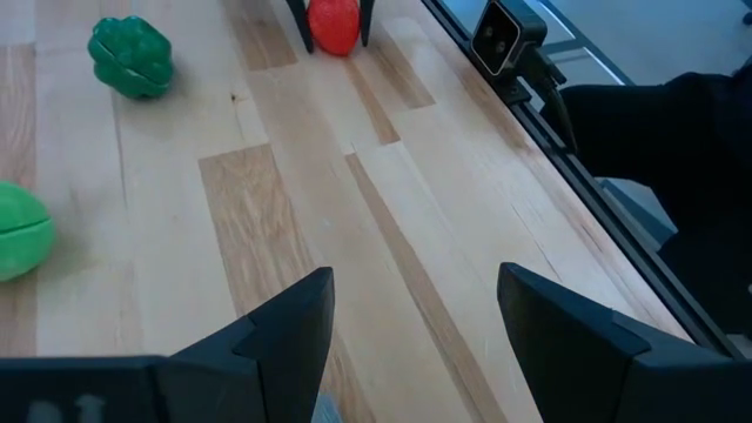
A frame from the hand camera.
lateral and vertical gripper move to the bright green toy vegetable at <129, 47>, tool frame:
left by 0.17 m and up by 0.07 m
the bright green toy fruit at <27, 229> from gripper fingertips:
0.19 m
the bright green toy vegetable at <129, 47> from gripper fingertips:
0.24 m
